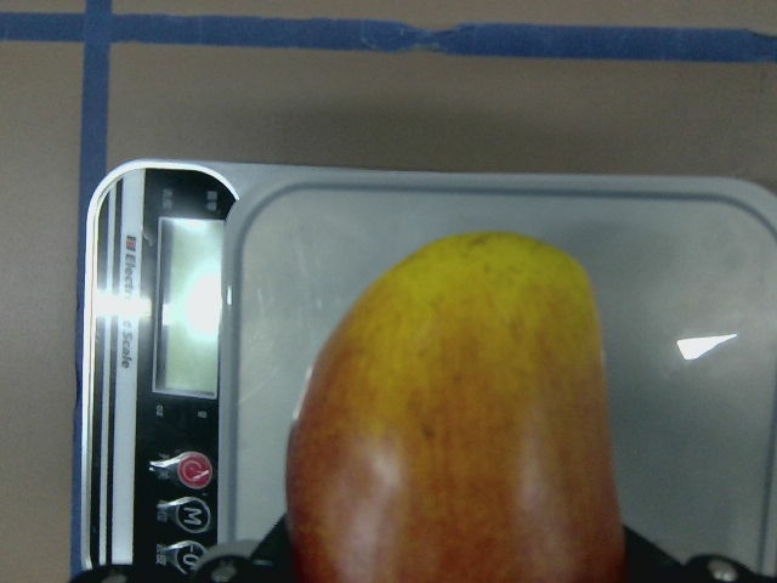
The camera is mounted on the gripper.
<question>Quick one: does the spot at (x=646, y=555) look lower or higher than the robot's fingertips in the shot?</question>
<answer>lower</answer>
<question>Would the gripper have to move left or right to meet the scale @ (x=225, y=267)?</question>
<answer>left</answer>
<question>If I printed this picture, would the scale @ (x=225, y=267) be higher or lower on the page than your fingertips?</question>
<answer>higher</answer>
